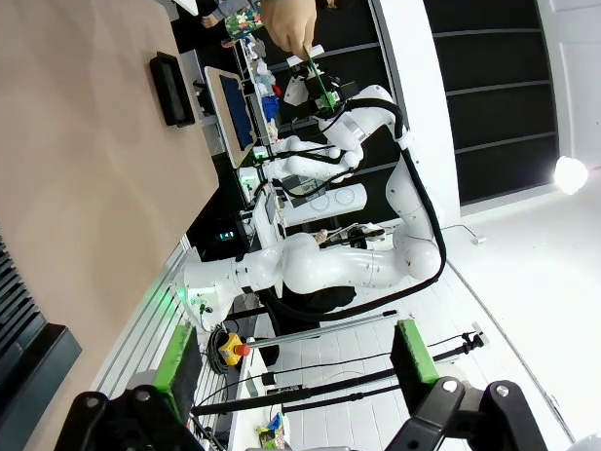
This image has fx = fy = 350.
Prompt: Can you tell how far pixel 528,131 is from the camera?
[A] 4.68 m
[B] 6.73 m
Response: A

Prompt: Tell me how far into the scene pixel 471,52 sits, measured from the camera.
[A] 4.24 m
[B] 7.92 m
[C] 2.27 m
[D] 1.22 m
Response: A

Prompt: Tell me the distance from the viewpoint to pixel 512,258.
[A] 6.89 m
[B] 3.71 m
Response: B

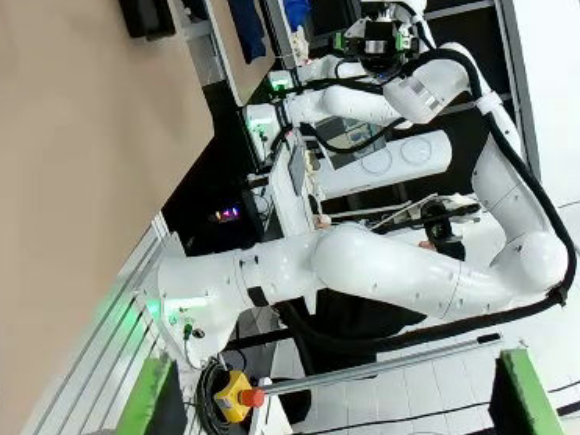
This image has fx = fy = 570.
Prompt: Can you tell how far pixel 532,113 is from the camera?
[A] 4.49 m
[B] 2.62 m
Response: A

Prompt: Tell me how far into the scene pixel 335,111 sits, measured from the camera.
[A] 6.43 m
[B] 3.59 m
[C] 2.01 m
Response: C

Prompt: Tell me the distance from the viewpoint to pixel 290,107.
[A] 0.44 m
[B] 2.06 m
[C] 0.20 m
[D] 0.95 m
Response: B

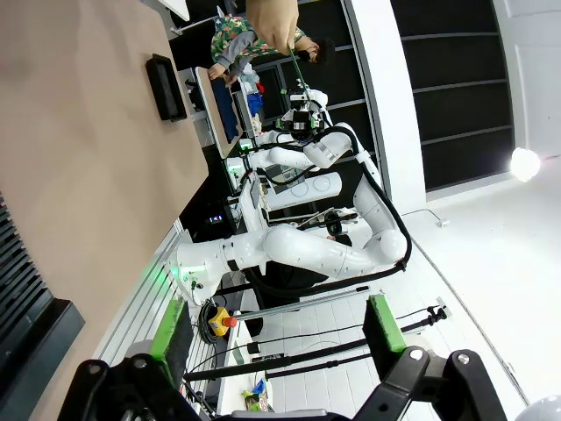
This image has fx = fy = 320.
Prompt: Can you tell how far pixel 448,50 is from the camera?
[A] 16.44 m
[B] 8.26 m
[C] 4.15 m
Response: C

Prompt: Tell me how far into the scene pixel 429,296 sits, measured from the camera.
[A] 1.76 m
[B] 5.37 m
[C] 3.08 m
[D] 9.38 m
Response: C

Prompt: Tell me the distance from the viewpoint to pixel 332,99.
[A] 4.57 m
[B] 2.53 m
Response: A

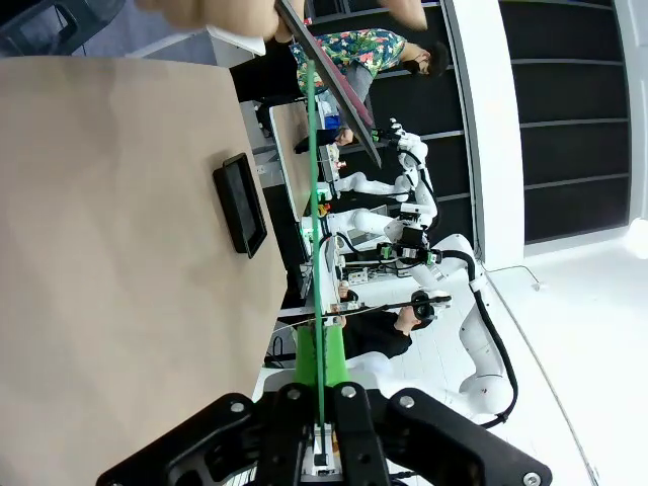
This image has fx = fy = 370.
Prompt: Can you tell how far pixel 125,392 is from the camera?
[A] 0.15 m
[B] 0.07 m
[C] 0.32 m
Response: C

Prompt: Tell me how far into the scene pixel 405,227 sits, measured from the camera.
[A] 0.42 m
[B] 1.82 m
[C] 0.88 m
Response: C

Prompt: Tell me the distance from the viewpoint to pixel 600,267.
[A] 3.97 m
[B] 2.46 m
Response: A

